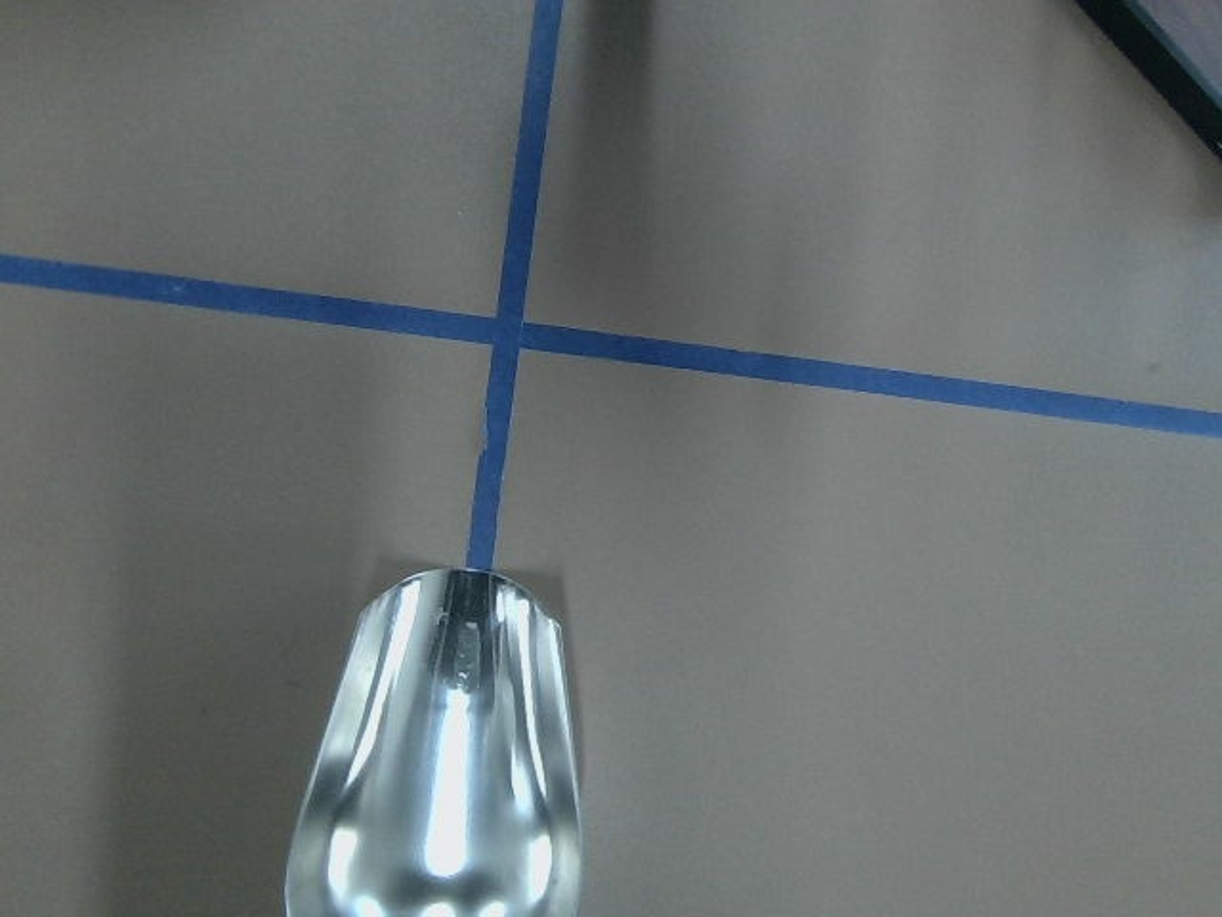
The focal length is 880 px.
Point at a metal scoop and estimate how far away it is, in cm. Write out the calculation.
Pixel: (440, 810)
Edges: (323, 743), (571, 743)
Size in pixels = 571 − 323 = 248 px
Physical size ≈ 8.7 cm
Depth = focal length × physical size ÷ size in pixels = 880 × 8.7 ÷ 248 = 30.9 cm
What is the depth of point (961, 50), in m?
0.344
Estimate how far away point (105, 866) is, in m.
0.320
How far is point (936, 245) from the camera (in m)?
0.346
